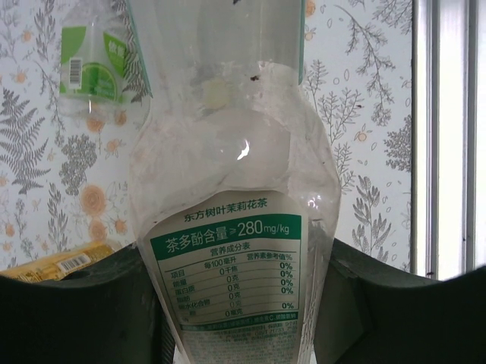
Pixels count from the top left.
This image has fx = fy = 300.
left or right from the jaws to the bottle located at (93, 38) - left
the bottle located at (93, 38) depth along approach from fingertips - 24.4 cm
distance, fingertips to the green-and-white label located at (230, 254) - 6.8 cm
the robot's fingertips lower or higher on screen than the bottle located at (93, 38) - lower
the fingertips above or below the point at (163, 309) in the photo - above
